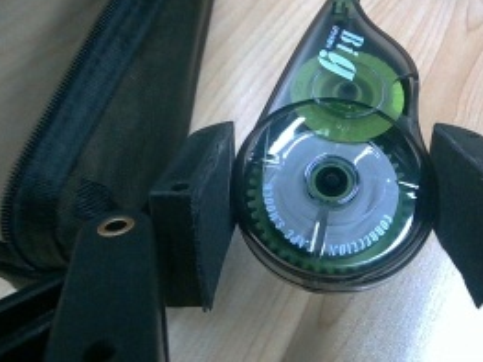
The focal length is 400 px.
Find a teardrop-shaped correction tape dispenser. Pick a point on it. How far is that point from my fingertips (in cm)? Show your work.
Where the fingertips would meet: at (329, 168), depth ≈ 11.4 cm
Teardrop-shaped correction tape dispenser: at (335, 186), depth ≈ 9.3 cm
Ahead = object depth - fingertip depth = 9.3 - 11.4 = -2.1 cm
Right of the fingertips ≈ 0.0 cm
Down from the fingertips ≈ 0.3 cm
Distance = √(ahead² + right² + down²) = √((-2.1)² + 0.0² + 0.3²) = 2.1 cm
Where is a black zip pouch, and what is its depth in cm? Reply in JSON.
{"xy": [50, 127], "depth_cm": 10.7}
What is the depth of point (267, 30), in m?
0.233
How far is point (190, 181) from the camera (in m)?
0.076
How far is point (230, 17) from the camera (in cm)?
24.0
